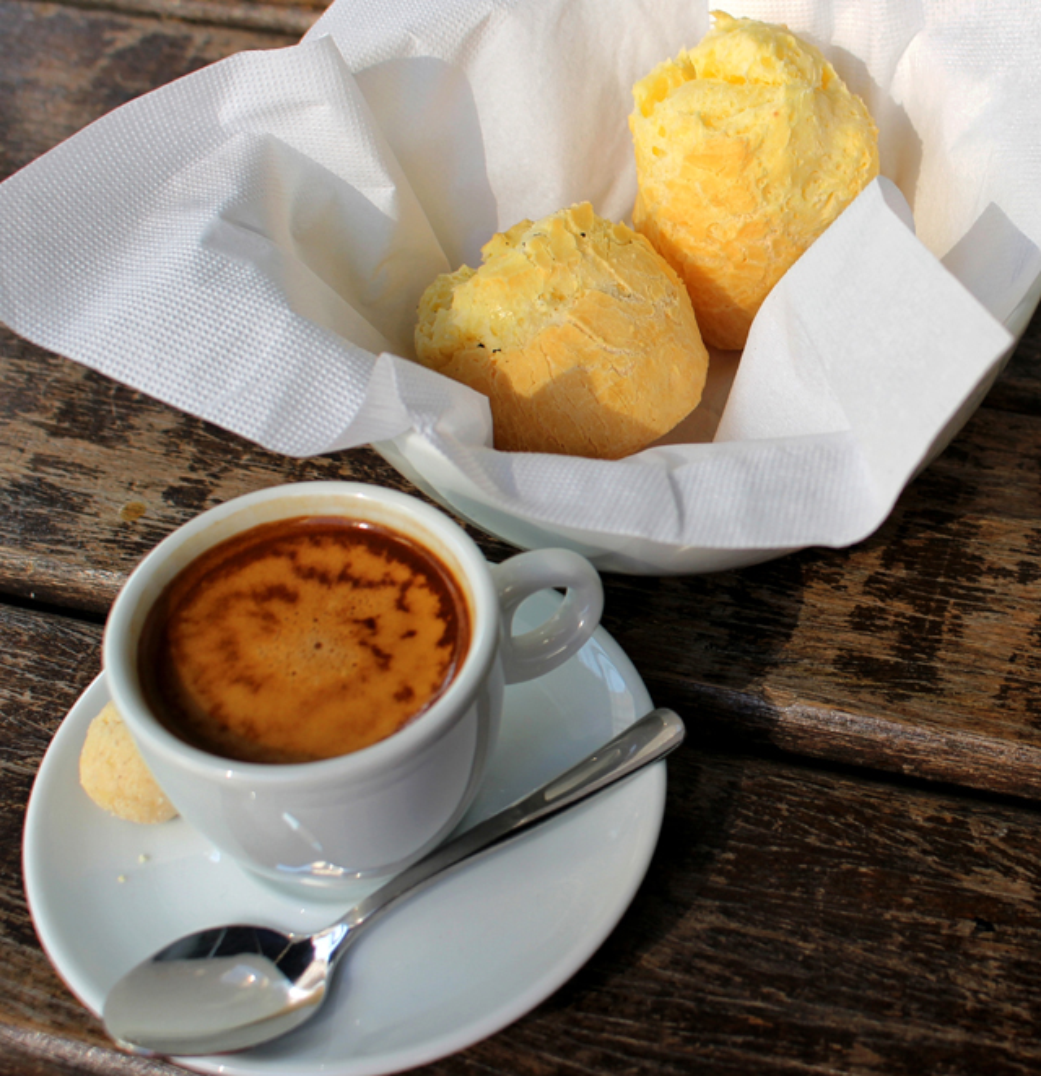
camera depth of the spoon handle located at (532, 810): 256 mm.
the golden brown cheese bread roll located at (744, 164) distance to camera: 319 mm.
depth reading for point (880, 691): 288 mm.
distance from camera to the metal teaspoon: 238 mm.
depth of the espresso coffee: 249 mm.
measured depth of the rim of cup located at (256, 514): 260 mm.
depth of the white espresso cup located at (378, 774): 226 mm.
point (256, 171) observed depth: 319 mm.
